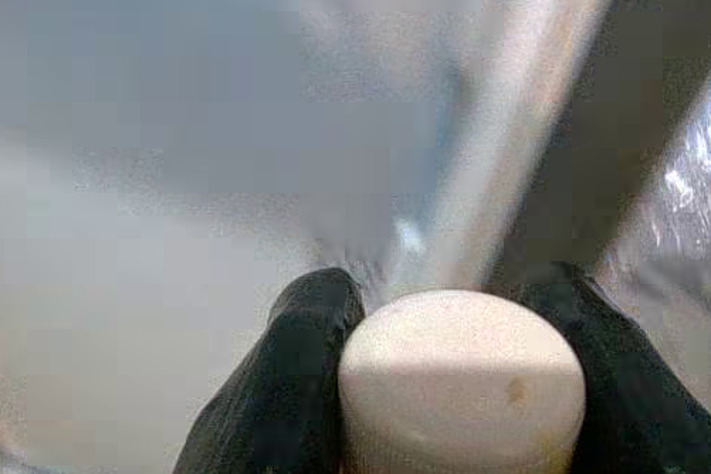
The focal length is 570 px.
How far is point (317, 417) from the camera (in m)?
0.061
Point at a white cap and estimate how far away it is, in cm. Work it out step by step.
Position in the image: (464, 389)
Opposite edges: (345, 433), (578, 433)
Size in pixels = 578 - 345 = 233 px
True size: about 2.6 cm
Distance from the camera = focal length * true size / size in pixels = 570 * 2.6 / 233 = 6.4 cm
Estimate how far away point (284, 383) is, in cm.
6.3
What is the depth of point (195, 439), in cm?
6.2
